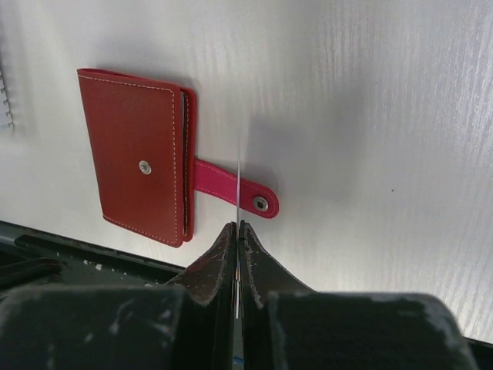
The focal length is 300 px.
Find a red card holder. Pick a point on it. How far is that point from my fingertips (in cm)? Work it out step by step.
Where the fingertips would meet: at (238, 228), depth ≈ 14.9 cm
Red card holder: at (141, 119), depth ≈ 17.1 cm
Forward = object depth - fingertip depth = 17.1 - 14.9 = 2.2 cm
Right of the fingertips ≈ -5.6 cm
Down from the fingertips ≈ -5.9 cm
Straight-line distance = √(forward² + right² + down²) = √(2.2² + (-5.6)² + (-5.9)²) = 8.4 cm
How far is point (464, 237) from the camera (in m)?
0.136
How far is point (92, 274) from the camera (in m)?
0.300
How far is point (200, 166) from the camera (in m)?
0.181
